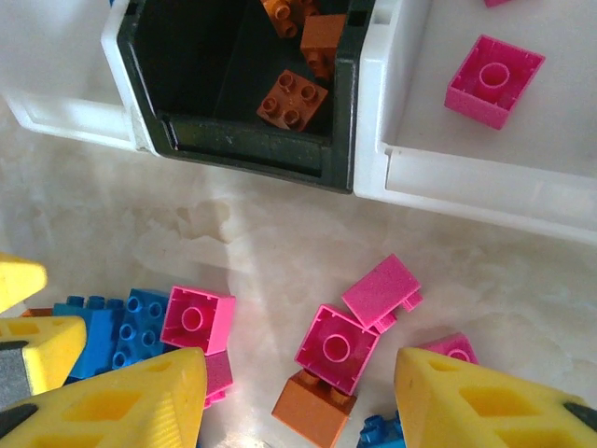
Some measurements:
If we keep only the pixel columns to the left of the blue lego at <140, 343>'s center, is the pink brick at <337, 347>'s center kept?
no
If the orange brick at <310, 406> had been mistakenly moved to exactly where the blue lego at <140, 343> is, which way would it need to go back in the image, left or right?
right
